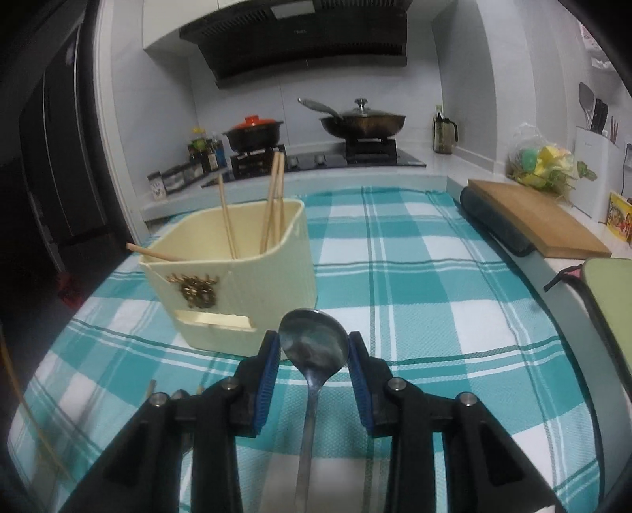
Which is closer to where the photo was taken from, point (142, 431) or point (268, 304)?
point (142, 431)
Which is closer to where the photo was taken from, point (406, 124) or point (502, 274)?
point (502, 274)
Which is closer to where the photo was taken from, point (342, 285) or point (489, 337)?
point (489, 337)
point (421, 282) further than 51 cm from cam
no
Estimate, in the real 3D scene, the distance from point (489, 337) to point (502, 274).
~14.1 cm
How far does point (268, 304) sit from point (342, 285)?
~15.0 cm
